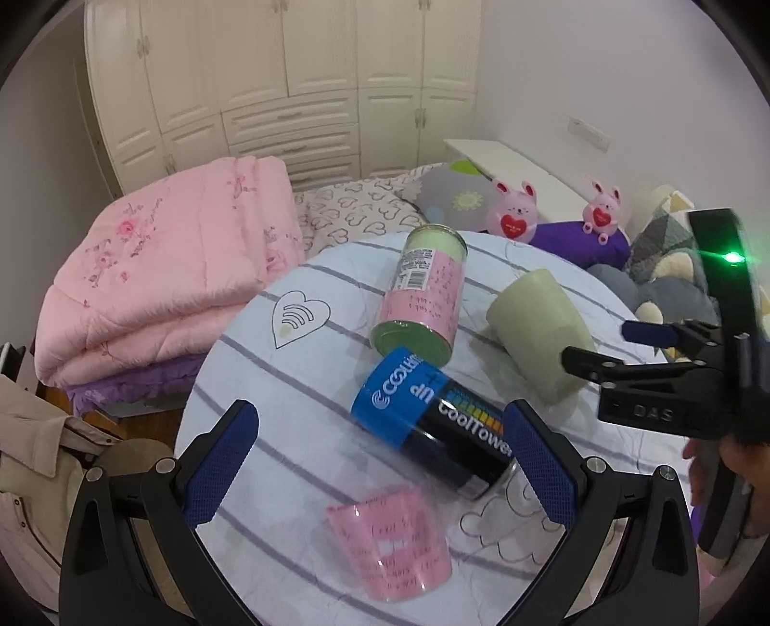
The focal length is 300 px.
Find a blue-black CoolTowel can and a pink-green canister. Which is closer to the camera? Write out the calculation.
Blue-black CoolTowel can: at (423, 413), depth: about 16.8 cm
Pink-green canister: at (423, 298), depth: about 22.0 cm
Compare the depths: 16.8 < 22.0
Closer: blue-black CoolTowel can
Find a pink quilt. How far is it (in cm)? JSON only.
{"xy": [174, 257], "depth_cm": 61.9}
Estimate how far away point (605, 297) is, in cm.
30.9
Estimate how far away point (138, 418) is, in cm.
81.5
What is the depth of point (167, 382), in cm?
67.1
